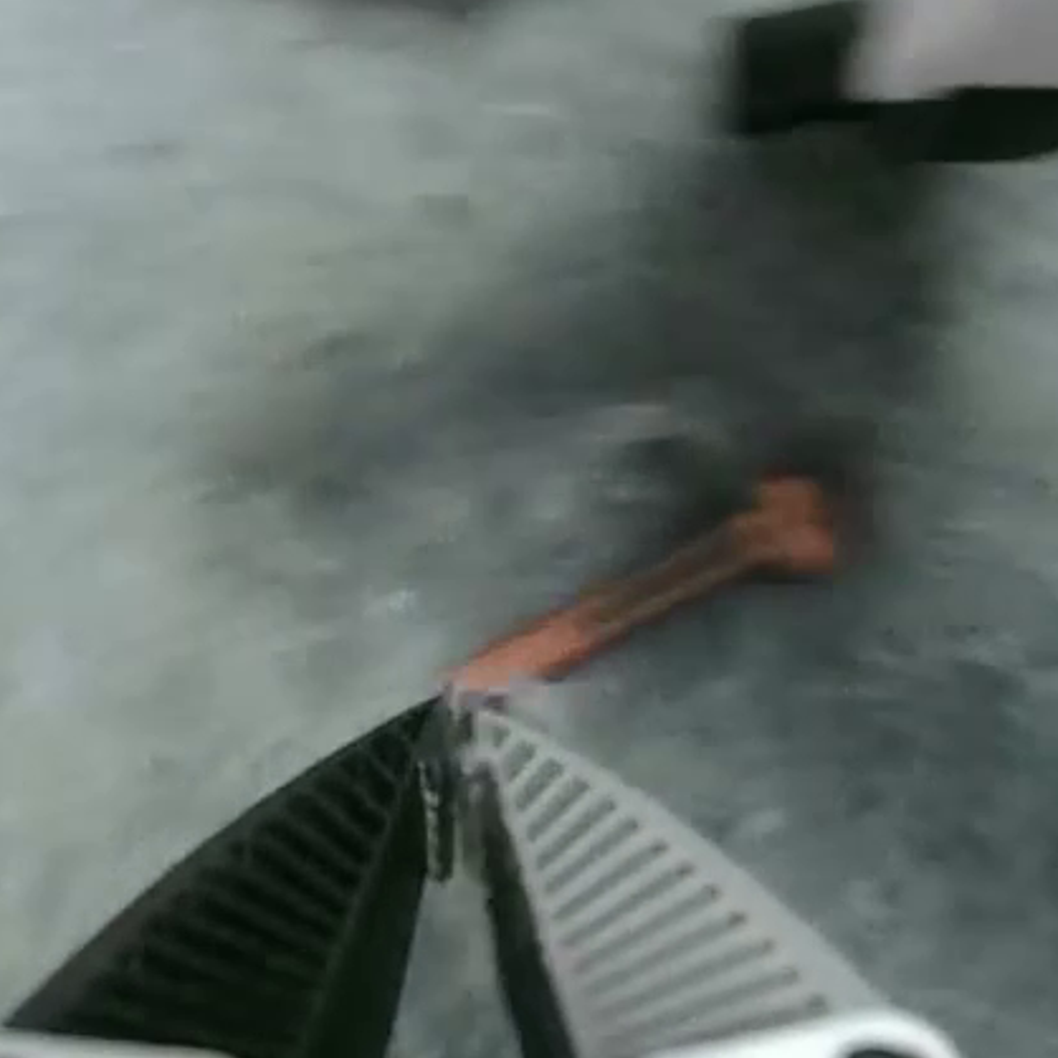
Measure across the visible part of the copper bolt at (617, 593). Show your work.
Actual size ≈ 6.6 cm
Opposite edges: (485, 645), (830, 511)
Size in the image = sqrt((830 - 485)^2 + (645 - 511)^2) = 370 px
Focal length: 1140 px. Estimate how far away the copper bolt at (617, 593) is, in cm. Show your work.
Distance = focal length * actual size / size in the image = 1140 * 6.6 / 370 = 20.3 cm
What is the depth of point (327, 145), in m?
0.25
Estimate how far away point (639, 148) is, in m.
0.21
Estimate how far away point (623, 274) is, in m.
0.21
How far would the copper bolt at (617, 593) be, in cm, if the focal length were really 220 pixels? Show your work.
Distance = focal length * actual size / size in the image = 220 * 6.6 / 370 = 3.9 cm
